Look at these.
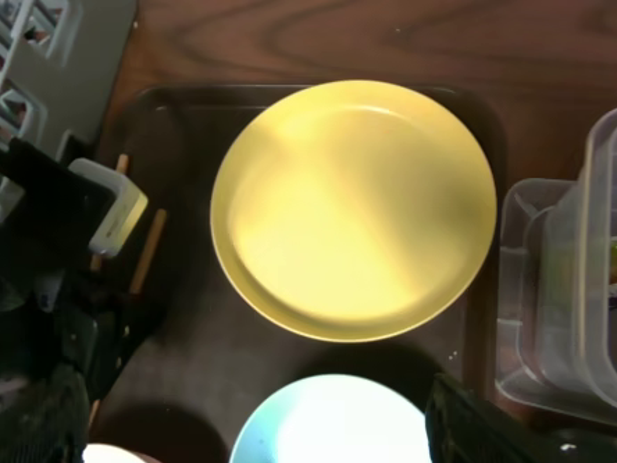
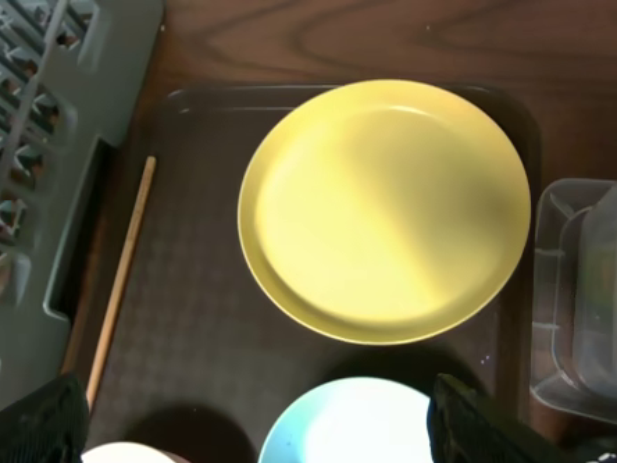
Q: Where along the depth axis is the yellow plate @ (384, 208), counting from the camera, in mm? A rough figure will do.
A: 310 millimeters.
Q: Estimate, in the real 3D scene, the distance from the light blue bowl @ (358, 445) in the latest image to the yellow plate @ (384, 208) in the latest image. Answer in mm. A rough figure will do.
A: 154 millimeters.
